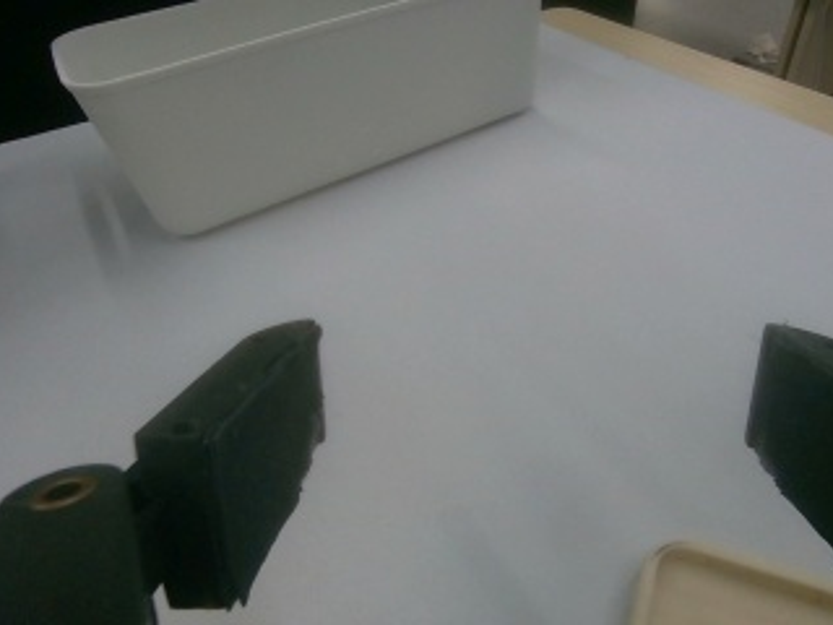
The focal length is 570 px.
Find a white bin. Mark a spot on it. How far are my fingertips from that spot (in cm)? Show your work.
Where the fingertips would meet: at (527, 345), depth ≈ 11.2 cm
White bin: at (251, 97), depth ≈ 29.3 cm
Forward = object depth − fingertip depth = 29.3 − 11.2 = 18.1 cm
Right of the fingertips ≈ -12.9 cm
Down from the fingertips ≈ -11.8 cm
Distance = √(forward² + right² + down²) = √(18.1² + (-12.9)² + (-11.8)²) = 25.2 cm
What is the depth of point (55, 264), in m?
0.313
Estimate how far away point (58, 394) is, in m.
0.248
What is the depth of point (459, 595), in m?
0.181
